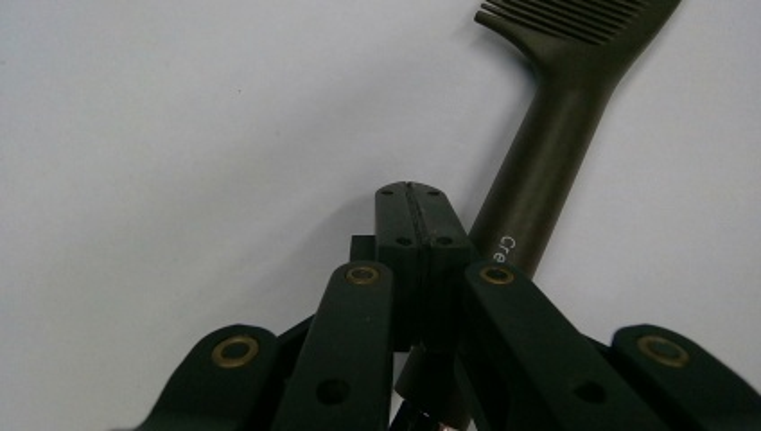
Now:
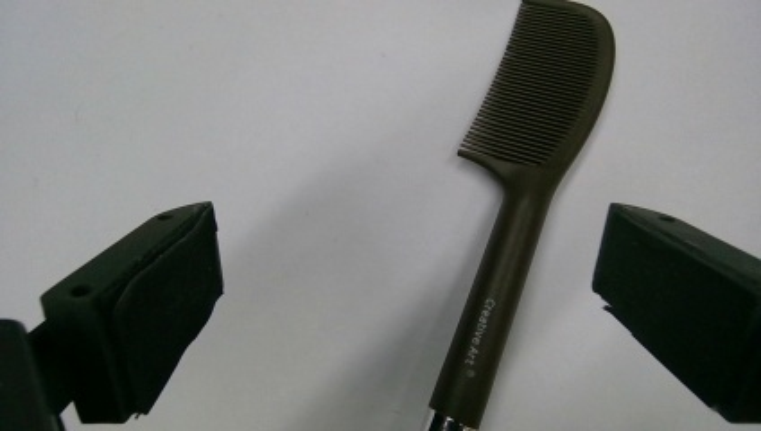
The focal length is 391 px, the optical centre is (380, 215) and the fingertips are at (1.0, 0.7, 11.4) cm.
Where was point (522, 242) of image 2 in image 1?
[562, 154]
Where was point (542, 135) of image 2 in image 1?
[605, 4]
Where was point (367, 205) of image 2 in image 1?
[333, 86]
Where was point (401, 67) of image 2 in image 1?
out of view
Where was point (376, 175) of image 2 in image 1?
[350, 42]
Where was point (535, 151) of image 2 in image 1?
[593, 27]
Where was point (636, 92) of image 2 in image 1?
out of view
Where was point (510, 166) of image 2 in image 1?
[553, 43]
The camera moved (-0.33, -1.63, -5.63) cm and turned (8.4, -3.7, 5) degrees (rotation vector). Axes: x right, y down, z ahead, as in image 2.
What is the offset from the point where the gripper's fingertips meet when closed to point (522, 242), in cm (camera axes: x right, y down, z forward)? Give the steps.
Match in image 1: (562, 154)
Lens distortion: small
Corrected for the turn = (562, 154) rotated by (-8.4, 3.7, -5) degrees = (587, 194)
Shift in x = 587 - 522 = 65 px
Pixels from centre = 587 - 380 = 207 px
Depth = (focal length · move right - pixels from centre · move ahead) / shift = (391 · (-0.33) - 207 · (-5.63)) / 65 = (-129.03 - (-1165.41)) / 65 = 1036.38 / 65 = 15.9 cm
Right of the camera = (x - centre x) · depth / focal length = (522 - 380) · 15.9 / 391 = 5.8 cm
Down from the camera = (y - centre y) · depth / focal length = (242 - 215) · 15.9 / 391 = 1.1 cm
From the fingertips = (right, down, depth) - fingertips = (5.8, 1.1, 15.9) - (1.0, 0.7, 11.4) = (4.8, 0.4, 4.5) cm
Between the fingers? no
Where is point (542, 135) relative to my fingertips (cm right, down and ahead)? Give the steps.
Match in image 1: (605, 4)
Lens distortion: small
Corrected for the turn = (605, 4) rotated by (-8.4, 3.7, -5) degrees = (606, 48)
Shift in y = 48 - 135 = -87 px
Pixels from centre = 48 - 215 = -167 px
Depth = (focal length · move down - pixels from centre · move ahead) / shift = (391 · (-1.63) - (-167) · (-5.63)) / (-87) = (-637.33 - 940.21) / (-87) = -1577.54 / (-87) = 18.1 cm
Right of the camera = (x - centre x) · depth / focal length = (542 - 380) · 18.1 / 391 = 7.5 cm
Down from the camera = (y - centre y) · depth / focal length = (135 - 215) · 18.1 / 391 = -3.7 cm
From the fingertips = (right, down, depth) - fingertips = (7.5, -3.7, 18.1) - (1.0, 0.7, 11.4) = (6.5, -4.4, 6.7) cm
Between the fingers? no
